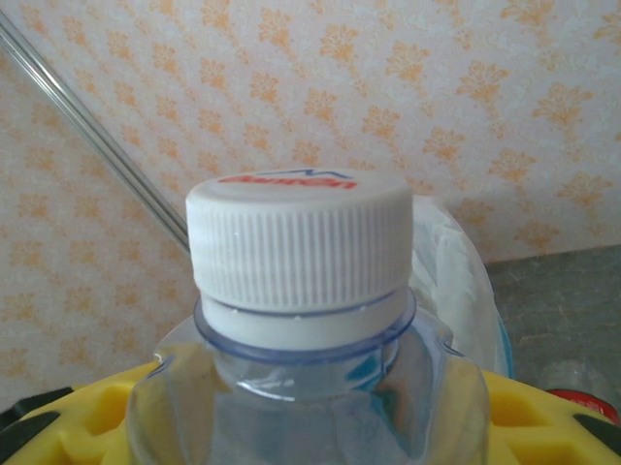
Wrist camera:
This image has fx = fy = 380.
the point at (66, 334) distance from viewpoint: 28 in.
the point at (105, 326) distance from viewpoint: 30 in.
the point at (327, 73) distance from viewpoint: 21 in.
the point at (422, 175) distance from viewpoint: 23 in.
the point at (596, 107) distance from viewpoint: 17 in.
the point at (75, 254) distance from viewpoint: 29 in.
